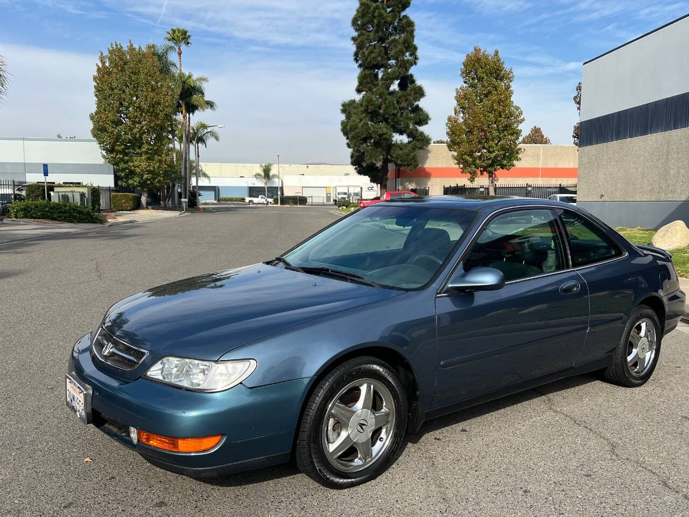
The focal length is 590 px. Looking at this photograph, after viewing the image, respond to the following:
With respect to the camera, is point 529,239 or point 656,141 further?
point 656,141

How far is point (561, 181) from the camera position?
169 ft

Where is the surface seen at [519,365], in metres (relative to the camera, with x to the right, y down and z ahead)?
(1.11, 0.68, 3.75)

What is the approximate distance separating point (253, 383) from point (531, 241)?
7.80ft

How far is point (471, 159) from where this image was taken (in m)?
37.2

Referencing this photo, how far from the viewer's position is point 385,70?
46312 millimetres

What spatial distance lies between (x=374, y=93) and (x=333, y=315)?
146ft

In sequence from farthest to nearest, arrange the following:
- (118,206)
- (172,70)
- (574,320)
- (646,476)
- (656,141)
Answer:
(172,70), (118,206), (656,141), (574,320), (646,476)

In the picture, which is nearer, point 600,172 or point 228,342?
point 228,342

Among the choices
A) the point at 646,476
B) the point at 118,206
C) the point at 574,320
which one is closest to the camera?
the point at 646,476

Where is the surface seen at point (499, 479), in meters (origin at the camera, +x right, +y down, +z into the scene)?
(0.84, 1.19, 3.18)

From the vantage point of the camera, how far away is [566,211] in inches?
173

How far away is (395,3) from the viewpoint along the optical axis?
46031 millimetres

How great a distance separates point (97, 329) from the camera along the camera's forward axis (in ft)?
11.4

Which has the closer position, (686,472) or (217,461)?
(217,461)

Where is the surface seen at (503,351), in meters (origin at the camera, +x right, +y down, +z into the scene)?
(0.98, 0.58, 3.63)

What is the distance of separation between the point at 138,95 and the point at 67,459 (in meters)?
41.5

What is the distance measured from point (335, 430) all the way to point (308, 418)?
0.77ft

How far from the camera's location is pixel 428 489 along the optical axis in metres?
3.04

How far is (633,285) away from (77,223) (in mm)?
26635

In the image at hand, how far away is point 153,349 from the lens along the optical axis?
285 cm

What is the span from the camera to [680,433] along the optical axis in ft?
12.6

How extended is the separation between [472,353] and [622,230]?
17807 millimetres
